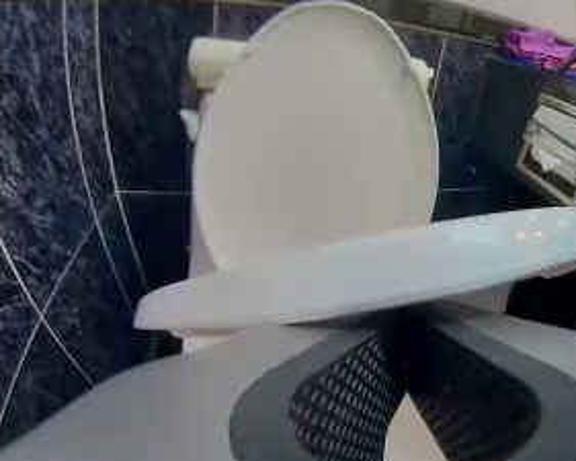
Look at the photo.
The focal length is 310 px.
Is the camera more than 86 centimetres away from the surface at (497, 115)?
(1) No
(2) Yes
1
What depth would a depth sensor at the camera report for the surface at (154, 54)?
(1) 53.2 centimetres
(2) 85.0 centimetres
(3) 33.3 centimetres
(4) 20.8 centimetres
1
Give the depth of the surface at (363, 150) relative to the camera.
(1) 21.0 centimetres
(2) 42.5 centimetres
2
Depth check: which is nearer the camera, the surface at (466, 64) or the surface at (119, 226)?
(1) the surface at (119, 226)
(2) the surface at (466, 64)
2
